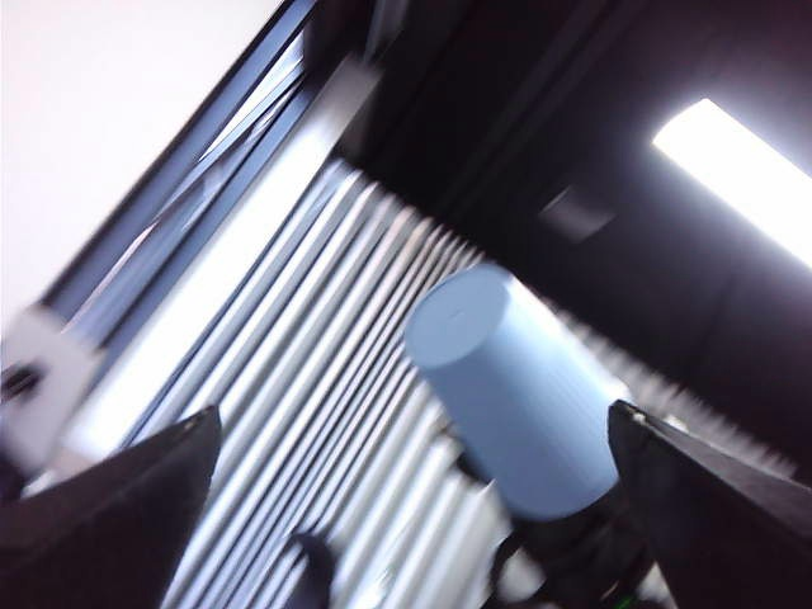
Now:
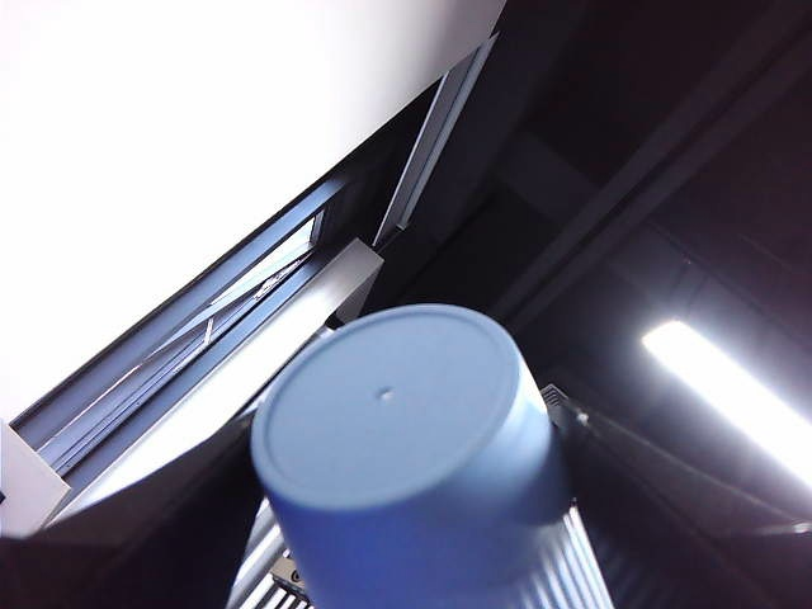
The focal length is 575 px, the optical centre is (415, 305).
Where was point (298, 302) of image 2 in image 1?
[297, 139]
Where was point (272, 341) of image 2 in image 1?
[273, 188]
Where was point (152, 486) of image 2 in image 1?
on the gripper
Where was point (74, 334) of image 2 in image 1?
[67, 211]
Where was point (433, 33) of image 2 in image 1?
out of view
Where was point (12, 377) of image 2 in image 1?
[20, 261]
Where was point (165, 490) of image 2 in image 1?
on the gripper
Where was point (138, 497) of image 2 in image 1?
on the gripper
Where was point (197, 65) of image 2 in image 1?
out of view
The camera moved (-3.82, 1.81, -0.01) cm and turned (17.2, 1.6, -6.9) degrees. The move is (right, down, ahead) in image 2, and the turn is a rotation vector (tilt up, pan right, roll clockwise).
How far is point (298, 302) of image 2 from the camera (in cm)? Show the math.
Match in image 1: (297, 139)
Lens distortion: small
With the camera's turn undone = (297, 139) rotated by (-17.2, -1.6, 6.9) degrees = (295, 302)
Shift in x = 295 - 298 = -3 px, too small to triangulate
Depth by eye ~ 314.4 cm
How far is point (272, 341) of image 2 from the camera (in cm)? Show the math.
Match in image 1: (273, 188)
Lens distortion: small
With the camera's turn undone = (273, 188) rotated by (-17.2, -1.6, 6.9) degrees = (263, 345)
Shift in x = 263 - 272 = -9 px, too small to triangulate
Depth by eye ~ 302.1 cm
